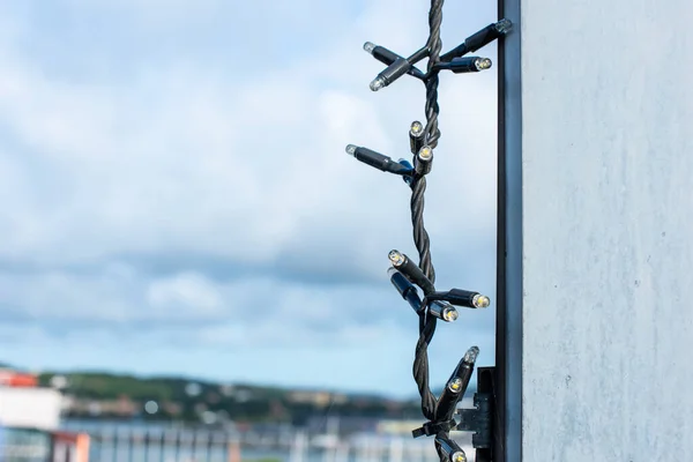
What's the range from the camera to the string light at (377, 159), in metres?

0.799 m

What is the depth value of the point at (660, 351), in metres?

0.738 m

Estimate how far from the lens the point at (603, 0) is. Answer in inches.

30.9 in

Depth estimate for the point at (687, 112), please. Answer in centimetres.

75.6 cm

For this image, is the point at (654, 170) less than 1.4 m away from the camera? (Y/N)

Y

